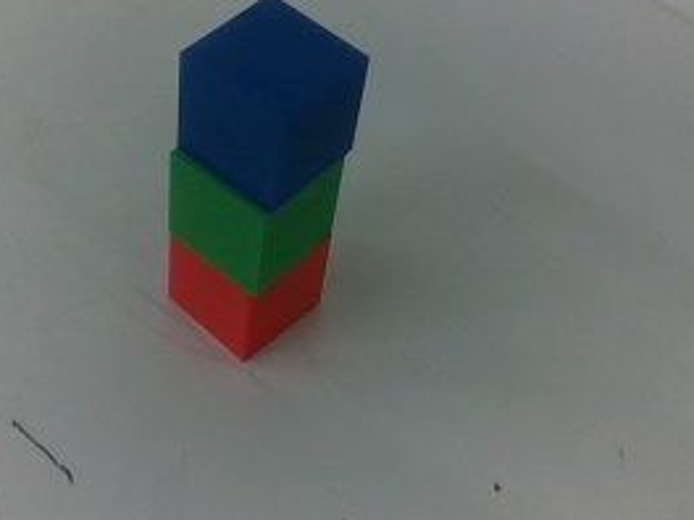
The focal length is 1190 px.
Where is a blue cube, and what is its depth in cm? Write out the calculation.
Location: (274, 74)
Edges: (216, 172), (320, 24)
Apparent size = √((320 − 216)² + (172 − 24)²) = 181 px
Real size ≈ 6.7 cm
Distance from the camera = focal length × real size ÷ apparent size = 1190 × 6.7 ÷ 181 = 44.0 cm
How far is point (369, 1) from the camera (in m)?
0.674
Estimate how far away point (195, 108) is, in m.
0.432
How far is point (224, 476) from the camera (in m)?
0.490
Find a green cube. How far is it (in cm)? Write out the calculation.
Location: (251, 240)
Edges: (170, 218), (330, 229)
Apparent size = √((330 − 170)² + (229 − 218)²) = 160 px
Real size ≈ 6.6 cm
Distance from the camera = focal length × real size ÷ apparent size = 1190 × 6.6 ÷ 160 = 49.1 cm
